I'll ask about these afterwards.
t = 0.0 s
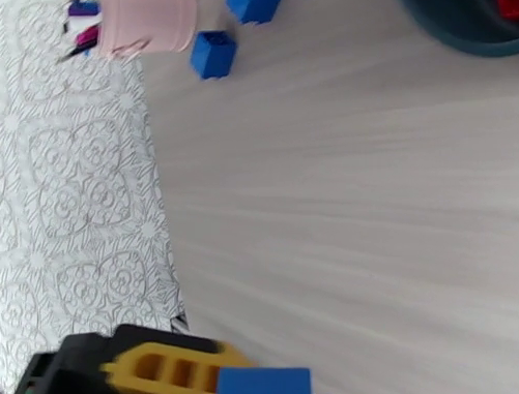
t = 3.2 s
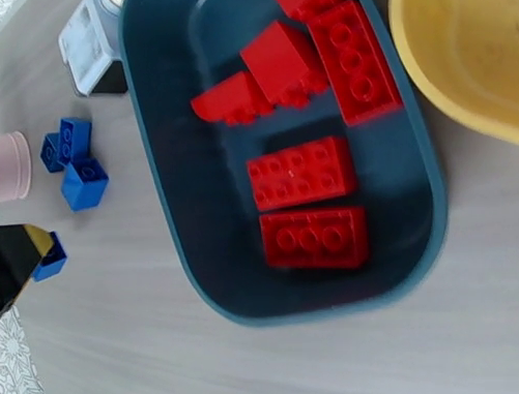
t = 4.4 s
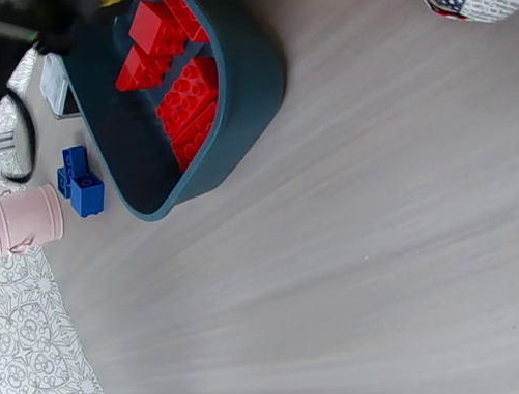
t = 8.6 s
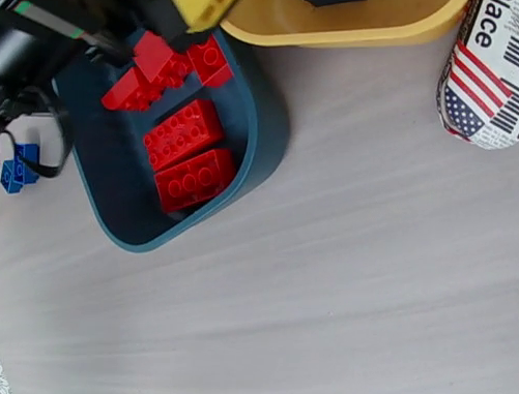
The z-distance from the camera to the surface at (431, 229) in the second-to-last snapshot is 22.3 centimeters.
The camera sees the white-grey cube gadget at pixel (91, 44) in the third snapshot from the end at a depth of 30.9 centimeters.
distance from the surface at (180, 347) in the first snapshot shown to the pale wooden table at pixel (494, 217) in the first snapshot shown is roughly 19.1 centimeters
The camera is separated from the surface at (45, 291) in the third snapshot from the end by 54.5 centimeters.
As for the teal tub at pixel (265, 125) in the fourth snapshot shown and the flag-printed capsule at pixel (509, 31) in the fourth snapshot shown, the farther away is the teal tub.
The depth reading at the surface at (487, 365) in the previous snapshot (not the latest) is 20.8 centimeters.
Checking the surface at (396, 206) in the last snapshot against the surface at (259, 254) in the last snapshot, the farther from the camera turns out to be the surface at (259, 254) in the last snapshot.
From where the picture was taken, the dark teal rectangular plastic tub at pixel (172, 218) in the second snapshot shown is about 26.2 centimeters away.
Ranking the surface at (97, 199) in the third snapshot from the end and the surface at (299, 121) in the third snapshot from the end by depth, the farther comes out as the surface at (97, 199) in the third snapshot from the end.
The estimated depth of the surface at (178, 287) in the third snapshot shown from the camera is 42.0 centimeters.
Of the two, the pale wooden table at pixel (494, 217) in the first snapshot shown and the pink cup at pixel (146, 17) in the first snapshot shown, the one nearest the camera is the pale wooden table.
